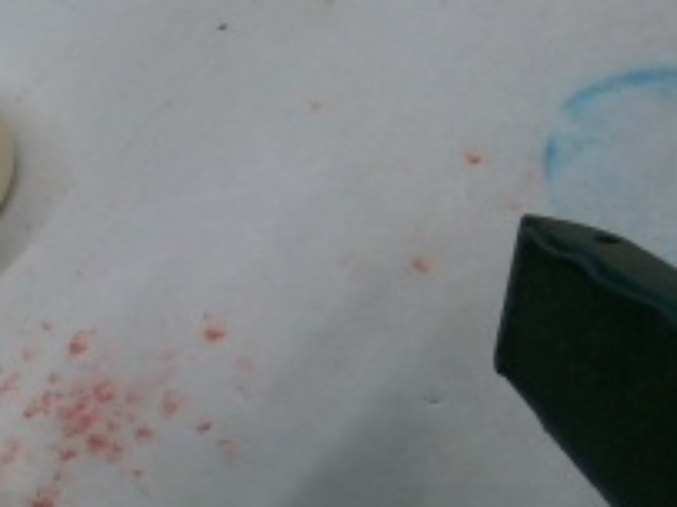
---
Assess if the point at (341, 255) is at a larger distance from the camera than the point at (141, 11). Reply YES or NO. NO
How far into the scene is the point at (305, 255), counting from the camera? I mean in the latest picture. 16 cm
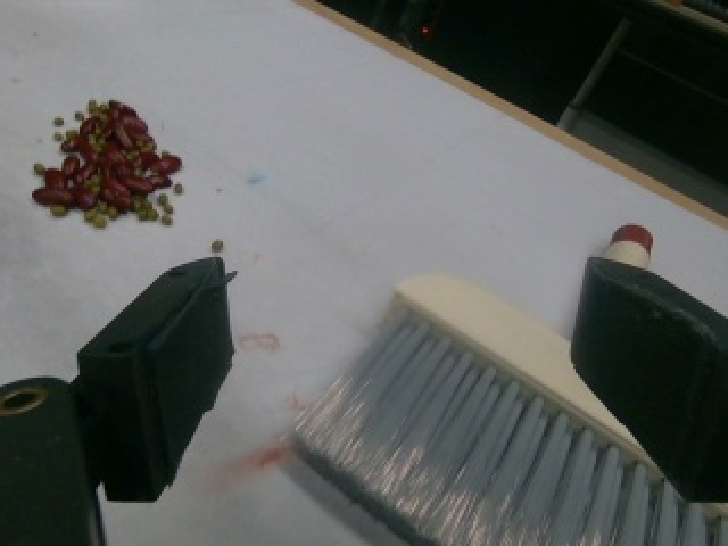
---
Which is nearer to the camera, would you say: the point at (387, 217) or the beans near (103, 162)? the beans near (103, 162)
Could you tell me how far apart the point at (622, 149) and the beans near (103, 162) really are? 167 cm
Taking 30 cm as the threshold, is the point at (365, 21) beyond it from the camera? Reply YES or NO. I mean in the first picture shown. NO
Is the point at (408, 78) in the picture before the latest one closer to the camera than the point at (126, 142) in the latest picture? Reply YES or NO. YES
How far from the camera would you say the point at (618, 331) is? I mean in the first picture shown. 9 cm
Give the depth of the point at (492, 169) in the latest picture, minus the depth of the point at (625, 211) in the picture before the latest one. 19 cm
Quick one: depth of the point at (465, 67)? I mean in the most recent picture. 183 cm
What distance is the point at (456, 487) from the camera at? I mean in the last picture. 15 cm
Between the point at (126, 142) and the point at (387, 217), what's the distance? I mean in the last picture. 14 cm
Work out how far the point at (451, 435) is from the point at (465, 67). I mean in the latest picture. 189 cm
